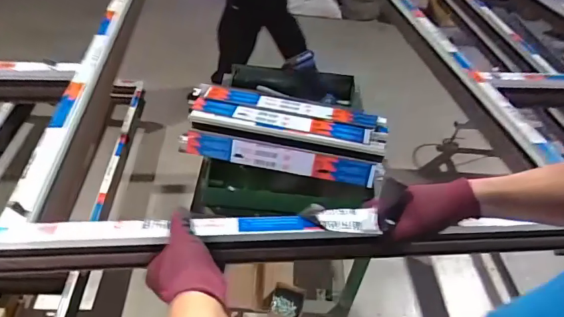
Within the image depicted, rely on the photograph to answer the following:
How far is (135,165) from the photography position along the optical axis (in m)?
2.168

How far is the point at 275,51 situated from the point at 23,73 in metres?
2.058

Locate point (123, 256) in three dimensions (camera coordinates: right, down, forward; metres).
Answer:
(-0.214, 0.132, 0.580)

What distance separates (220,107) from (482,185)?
0.834 meters

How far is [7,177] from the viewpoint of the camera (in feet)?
6.181

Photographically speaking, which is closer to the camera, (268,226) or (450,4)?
(268,226)

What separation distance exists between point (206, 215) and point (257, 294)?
0.458m

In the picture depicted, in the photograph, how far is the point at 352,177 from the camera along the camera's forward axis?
1.155 meters

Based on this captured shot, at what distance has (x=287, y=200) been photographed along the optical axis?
1128mm

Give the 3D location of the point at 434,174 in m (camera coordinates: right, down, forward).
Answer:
(0.879, 0.090, 2.472)

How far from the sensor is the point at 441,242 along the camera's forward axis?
640 millimetres

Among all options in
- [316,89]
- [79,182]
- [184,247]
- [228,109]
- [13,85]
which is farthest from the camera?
[79,182]

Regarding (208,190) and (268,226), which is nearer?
(268,226)

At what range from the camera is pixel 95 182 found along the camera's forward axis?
7.783ft

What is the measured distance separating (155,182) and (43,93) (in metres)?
1.237

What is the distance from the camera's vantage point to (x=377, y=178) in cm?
117.0

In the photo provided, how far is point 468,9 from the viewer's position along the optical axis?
7.264ft

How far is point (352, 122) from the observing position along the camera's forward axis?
126.0cm

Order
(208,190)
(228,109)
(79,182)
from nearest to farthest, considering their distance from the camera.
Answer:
(208,190), (228,109), (79,182)

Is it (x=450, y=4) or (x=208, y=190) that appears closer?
(x=208, y=190)

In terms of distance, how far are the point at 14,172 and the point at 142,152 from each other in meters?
0.570

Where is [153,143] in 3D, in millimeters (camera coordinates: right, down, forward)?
(-691, -81, 2305)

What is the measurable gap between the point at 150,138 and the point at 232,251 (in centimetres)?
184.1
